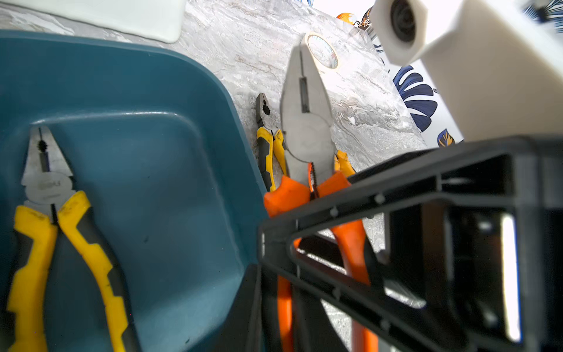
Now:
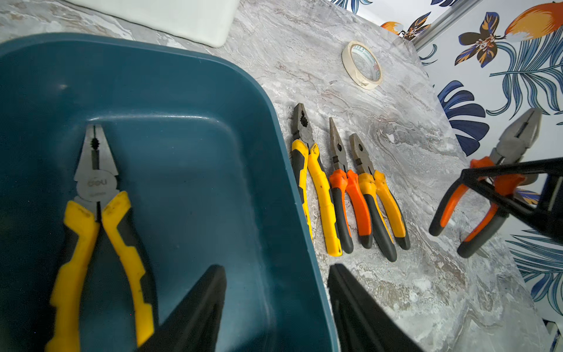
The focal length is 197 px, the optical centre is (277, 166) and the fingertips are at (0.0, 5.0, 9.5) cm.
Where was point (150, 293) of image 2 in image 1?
[120, 287]
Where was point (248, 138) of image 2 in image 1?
[210, 129]
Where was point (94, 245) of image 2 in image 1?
[53, 247]
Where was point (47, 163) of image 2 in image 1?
out of view
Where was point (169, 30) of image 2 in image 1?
[116, 26]
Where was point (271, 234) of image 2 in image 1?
[241, 217]
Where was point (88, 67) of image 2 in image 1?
[24, 66]
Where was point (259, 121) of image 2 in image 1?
[218, 110]
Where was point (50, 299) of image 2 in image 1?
[7, 306]
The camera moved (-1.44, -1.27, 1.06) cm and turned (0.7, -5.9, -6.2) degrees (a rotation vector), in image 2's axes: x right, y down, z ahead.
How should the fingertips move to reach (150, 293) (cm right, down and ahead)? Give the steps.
Match in image 1: (120, 287)
Lens distortion: small
With the camera's turn undone = (120, 287) rotated by (-0.7, 5.9, 6.2) degrees = (139, 266)
Disparity in y = 266 - 293 = -27 px
Pixels from centre = 266 - 166 = 100 px
Depth = (focal length · move down - pixels from centre · move ahead) / disparity = (197 · (-1.27) - 100 · 1.06) / (-27) = (-250.19 - 106) / (-27) = -356.19 / (-27) = 13.2 cm
Right of the camera ≈ -8.6 cm
Down from the camera ≈ 8.0 cm
From the fingertips = (right, down, depth) - fingertips = (-8.6, 8.0, 13.2) - (0.0, 5.0, 9.5) = (-8.6, 3.0, 3.7) cm
Between the fingers? no
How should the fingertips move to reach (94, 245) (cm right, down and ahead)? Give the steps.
Match in image 1: (53, 247)
Lens distortion: small
With the camera's turn undone = (53, 247) rotated by (-0.7, 5.9, 6.2) degrees = (88, 220)
Disparity in y = 220 - 245 = -25 px
Pixels from centre = 220 - 166 = 54 px
Depth = (focal length · move down - pixels from centre · move ahead) / disparity = (197 · (-1.27) - 54 · 1.06) / (-25) = (-250.19 - 57.24) / (-25) = -307.43 / (-25) = 12.3 cm
Right of the camera ≈ -11.5 cm
Down from the camera ≈ 4.6 cm
From the fingertips = (right, down, depth) - fingertips = (-11.5, 4.6, 12.3) - (0.0, 5.0, 9.5) = (-11.5, -0.4, 2.8) cm
Between the fingers? no
